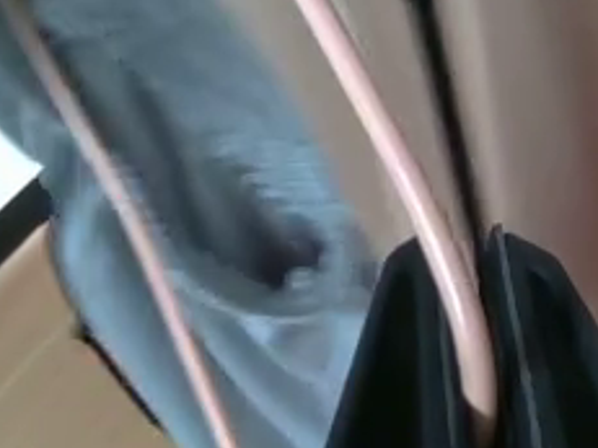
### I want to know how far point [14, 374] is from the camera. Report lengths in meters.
1.6 metres

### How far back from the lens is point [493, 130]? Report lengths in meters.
0.8 metres

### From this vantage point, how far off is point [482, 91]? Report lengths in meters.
0.7 metres

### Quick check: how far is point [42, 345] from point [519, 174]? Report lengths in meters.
1.1 metres

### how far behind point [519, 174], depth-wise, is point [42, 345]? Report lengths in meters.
0.8 metres

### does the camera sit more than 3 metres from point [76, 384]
No

